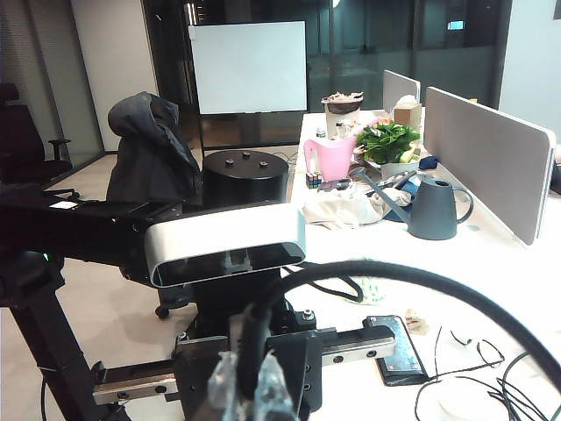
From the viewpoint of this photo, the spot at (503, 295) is 963 millimetres away.
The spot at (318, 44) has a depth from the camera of 4496 millimetres.
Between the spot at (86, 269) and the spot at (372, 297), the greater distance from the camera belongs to the spot at (86, 269).
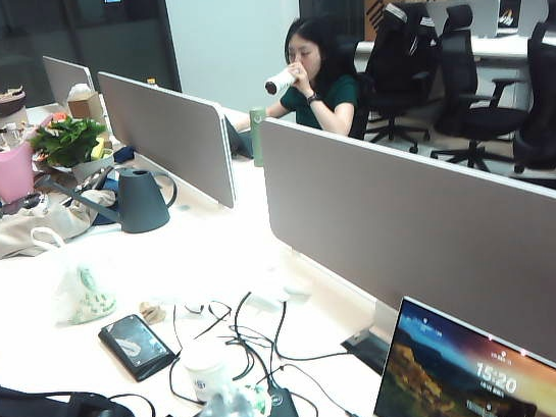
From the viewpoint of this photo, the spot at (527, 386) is 557 millimetres away.
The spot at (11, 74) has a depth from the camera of 4222 millimetres.
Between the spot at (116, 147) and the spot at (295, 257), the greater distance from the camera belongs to the spot at (116, 147).
